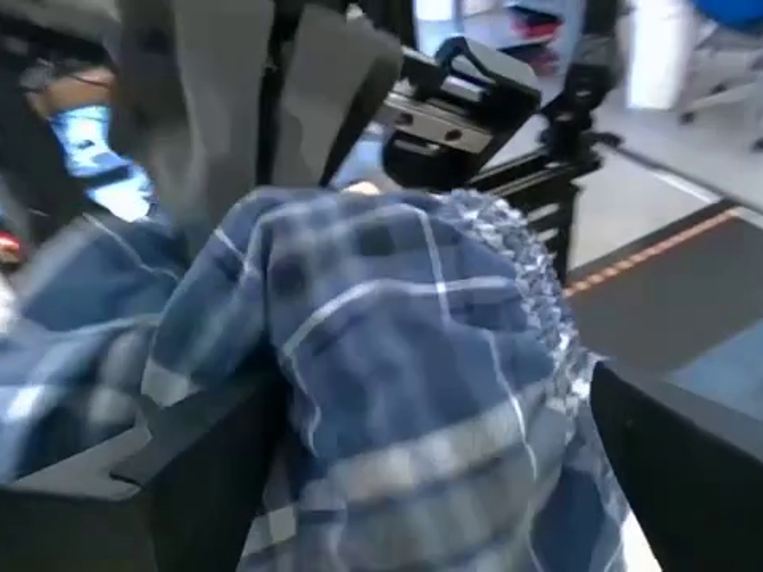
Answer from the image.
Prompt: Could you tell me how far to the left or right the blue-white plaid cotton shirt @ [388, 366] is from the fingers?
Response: Left 0.4 in.

